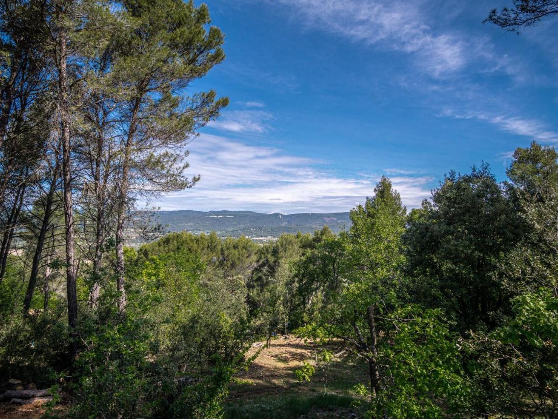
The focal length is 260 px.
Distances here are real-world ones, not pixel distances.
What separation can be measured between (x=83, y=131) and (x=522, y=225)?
54.0 feet

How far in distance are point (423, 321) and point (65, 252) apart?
12.6 m

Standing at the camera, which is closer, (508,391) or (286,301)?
(508,391)

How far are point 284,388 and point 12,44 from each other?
57.3 ft

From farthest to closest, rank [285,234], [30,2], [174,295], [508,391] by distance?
[285,234] > [174,295] > [30,2] > [508,391]

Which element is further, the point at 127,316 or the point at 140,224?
the point at 140,224

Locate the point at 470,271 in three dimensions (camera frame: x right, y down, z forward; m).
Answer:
(7.25, 2.34, 9.70)

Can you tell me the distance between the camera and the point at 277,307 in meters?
23.9

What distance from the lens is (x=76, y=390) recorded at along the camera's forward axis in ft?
15.5

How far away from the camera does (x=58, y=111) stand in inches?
323

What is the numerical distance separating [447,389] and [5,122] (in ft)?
45.9

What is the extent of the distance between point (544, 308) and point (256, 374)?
15.5m

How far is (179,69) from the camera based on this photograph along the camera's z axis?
429 inches

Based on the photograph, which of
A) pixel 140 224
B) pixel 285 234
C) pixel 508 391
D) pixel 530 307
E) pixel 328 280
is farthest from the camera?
pixel 285 234

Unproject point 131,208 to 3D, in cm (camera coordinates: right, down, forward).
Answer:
(-625, -4, 1105)

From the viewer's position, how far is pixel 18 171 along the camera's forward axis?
1010 centimetres

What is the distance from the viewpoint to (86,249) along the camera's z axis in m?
10.6

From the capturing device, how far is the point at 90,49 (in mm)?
8713

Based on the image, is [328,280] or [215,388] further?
[328,280]

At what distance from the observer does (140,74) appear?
32.2 ft

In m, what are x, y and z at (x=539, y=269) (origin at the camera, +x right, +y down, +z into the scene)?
(8.02, 1.85, 7.88)

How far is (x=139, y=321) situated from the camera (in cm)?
544

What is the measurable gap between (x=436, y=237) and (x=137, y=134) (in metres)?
13.6
